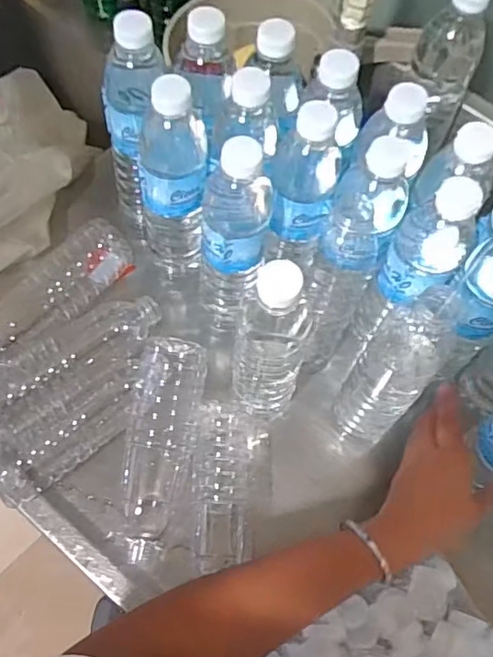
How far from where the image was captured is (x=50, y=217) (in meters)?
0.643

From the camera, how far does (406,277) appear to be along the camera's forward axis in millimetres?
507

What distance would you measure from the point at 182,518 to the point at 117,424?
113 mm

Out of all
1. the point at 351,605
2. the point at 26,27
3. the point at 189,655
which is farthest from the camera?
the point at 26,27

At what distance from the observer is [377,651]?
0.439m

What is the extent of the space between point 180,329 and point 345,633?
0.353 meters

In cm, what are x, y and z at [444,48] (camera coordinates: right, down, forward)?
(17.5, -23.8, 58.4)

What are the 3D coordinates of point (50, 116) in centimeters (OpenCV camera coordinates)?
(-25.4, -25.7, 77.1)

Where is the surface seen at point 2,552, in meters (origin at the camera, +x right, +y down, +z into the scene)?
(-0.620, 0.568, 1.259)

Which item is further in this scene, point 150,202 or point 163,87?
point 150,202

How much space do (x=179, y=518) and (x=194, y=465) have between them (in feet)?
0.176

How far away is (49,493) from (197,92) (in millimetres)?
397

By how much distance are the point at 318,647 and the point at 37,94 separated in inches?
30.64

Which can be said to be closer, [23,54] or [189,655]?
[189,655]

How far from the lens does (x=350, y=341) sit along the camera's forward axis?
0.610 m

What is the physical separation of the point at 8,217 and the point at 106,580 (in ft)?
1.237

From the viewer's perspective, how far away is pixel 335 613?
44.5cm

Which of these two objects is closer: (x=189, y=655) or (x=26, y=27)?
(x=189, y=655)

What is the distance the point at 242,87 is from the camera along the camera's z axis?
19.42 inches

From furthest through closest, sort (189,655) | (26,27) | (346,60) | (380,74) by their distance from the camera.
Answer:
(26,27) > (380,74) > (346,60) > (189,655)

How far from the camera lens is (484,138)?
48.5 centimetres

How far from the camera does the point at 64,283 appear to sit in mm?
591

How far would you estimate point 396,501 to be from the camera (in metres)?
0.444
